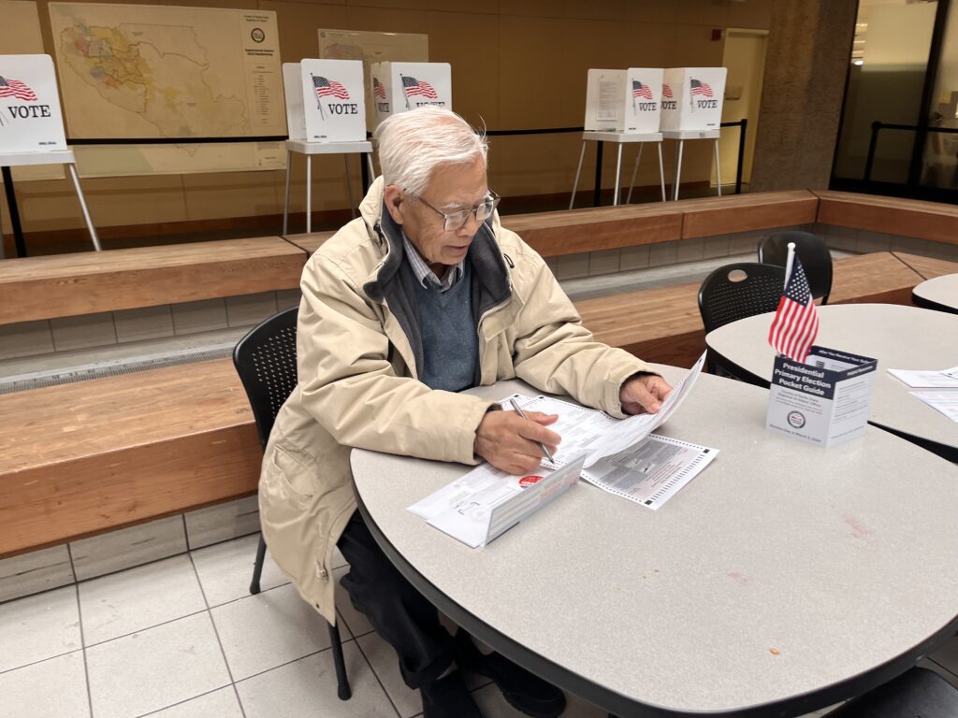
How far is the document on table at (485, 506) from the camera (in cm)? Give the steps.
Edge pixels: (444, 534), (582, 454)
Real size ≈ 26.1 cm
Size in the image = sqrt((582 - 444)^2 + (534 - 454)^2) = 160 px
Focal length ≈ 710 px
Distance from the camera = focal length * real size / size in the image = 710 * 26.1 / 160 = 115.8 cm
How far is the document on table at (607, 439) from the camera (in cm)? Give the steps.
Edge pixels: (504, 403), (706, 355)
Real size ≈ 38.1 cm
Size in the image = sqrt((706 - 504)^2 + (403 - 355)^2) = 208 px
Distance from the camera = focal length * real size / size in the image = 710 * 38.1 / 208 = 130.1 cm
